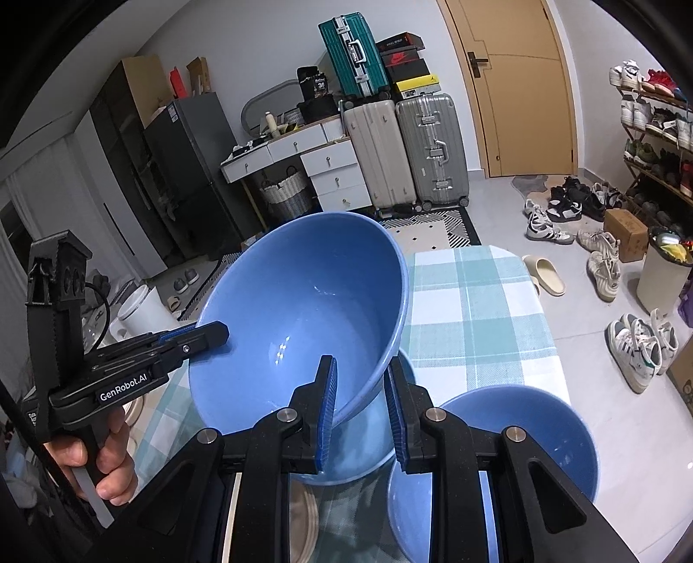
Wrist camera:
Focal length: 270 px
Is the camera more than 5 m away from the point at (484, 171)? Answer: no
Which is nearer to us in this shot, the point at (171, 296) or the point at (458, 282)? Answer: point at (458, 282)
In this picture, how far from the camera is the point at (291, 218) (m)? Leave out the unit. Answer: 2.07
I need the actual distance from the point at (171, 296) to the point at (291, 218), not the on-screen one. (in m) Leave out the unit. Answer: 1.42
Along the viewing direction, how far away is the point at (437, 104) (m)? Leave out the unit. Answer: 1.28
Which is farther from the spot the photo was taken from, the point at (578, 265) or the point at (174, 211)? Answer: point at (174, 211)
